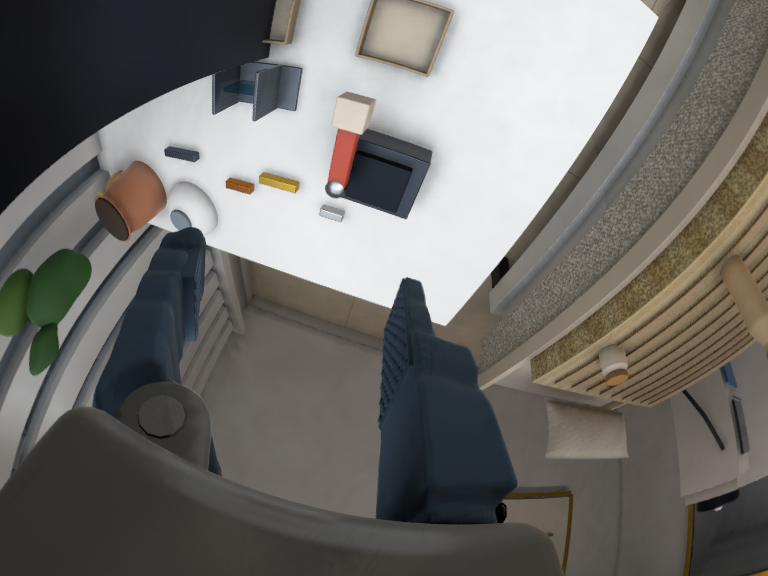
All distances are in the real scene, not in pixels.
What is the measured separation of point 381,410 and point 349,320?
2022 millimetres

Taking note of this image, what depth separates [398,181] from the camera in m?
0.343

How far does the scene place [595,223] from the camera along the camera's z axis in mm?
672

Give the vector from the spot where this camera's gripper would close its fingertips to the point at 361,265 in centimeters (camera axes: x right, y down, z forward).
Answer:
(-4.7, -5.2, 41.2)

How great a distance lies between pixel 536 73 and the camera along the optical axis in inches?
9.56

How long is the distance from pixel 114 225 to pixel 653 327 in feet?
4.081

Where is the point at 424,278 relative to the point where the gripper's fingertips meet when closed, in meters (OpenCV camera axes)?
(0.074, -0.026, 0.405)

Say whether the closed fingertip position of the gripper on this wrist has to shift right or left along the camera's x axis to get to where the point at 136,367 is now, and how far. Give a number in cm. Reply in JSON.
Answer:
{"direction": "left", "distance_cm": 5.5}

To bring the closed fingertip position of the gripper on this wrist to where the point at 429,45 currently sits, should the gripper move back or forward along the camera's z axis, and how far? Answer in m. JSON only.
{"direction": "forward", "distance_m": 0.102}

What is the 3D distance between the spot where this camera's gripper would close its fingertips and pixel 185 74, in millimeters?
278

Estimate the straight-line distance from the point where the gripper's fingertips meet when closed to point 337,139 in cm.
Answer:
21.5

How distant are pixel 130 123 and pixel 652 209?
3.831 feet

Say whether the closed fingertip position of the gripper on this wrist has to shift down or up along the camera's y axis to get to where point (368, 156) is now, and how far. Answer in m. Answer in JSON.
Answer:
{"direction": "up", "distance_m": 0.168}

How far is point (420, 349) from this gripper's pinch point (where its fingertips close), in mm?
66

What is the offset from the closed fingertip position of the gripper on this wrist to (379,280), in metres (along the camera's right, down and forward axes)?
(-0.013, -0.023, 0.435)

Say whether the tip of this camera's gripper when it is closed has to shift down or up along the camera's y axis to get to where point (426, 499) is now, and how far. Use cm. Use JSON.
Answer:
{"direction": "down", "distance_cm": 2.7}

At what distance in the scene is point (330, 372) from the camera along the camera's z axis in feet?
6.416

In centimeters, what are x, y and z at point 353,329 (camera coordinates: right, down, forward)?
(-23.2, 31.5, 217.6)

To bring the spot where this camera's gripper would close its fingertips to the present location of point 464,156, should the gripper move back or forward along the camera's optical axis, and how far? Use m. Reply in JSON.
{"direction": "forward", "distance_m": 0.209}

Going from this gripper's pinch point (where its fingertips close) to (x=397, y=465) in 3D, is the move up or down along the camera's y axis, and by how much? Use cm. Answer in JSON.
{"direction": "down", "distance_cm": 3.4}
